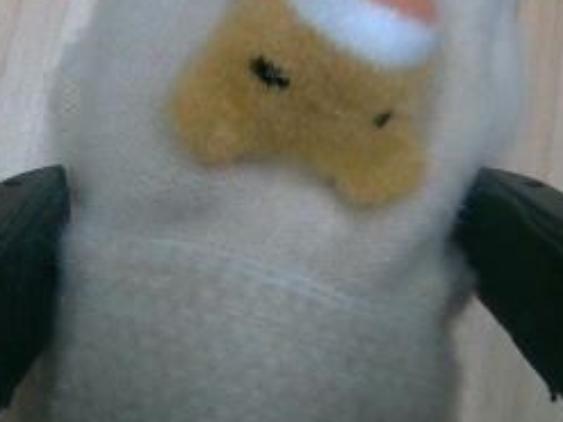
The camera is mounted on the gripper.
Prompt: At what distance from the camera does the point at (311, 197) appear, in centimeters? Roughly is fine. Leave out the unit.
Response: 8

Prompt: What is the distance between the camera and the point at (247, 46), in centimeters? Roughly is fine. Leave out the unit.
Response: 8

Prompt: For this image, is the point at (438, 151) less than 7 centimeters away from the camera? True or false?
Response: false

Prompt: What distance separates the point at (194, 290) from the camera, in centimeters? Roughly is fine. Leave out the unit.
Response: 7

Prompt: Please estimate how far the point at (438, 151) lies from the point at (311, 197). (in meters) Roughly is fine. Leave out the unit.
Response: 0.03

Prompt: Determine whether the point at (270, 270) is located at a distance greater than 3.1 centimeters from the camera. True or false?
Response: true

